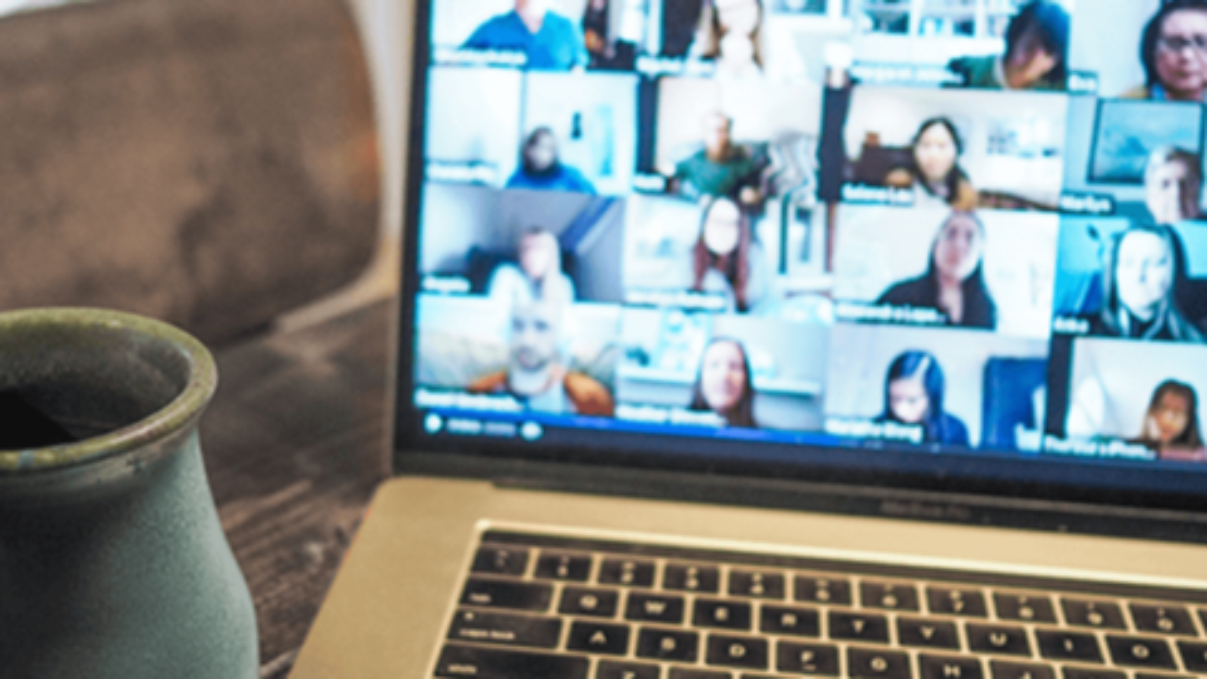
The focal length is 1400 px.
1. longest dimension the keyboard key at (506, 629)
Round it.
roughly 1 inch
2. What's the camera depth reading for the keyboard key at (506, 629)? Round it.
roughly 15 inches
